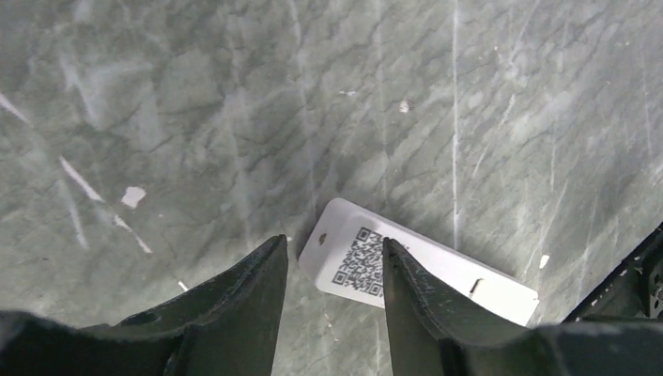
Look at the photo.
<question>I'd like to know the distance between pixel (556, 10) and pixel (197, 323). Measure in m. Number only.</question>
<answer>0.217</answer>
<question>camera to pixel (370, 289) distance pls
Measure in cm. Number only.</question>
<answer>16.9</answer>
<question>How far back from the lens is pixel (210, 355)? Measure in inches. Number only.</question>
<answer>2.7</answer>
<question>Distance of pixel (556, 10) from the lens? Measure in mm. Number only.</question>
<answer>198</answer>
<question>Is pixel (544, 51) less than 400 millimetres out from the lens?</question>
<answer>Yep</answer>
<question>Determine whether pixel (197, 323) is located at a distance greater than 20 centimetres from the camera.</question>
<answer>Nope</answer>
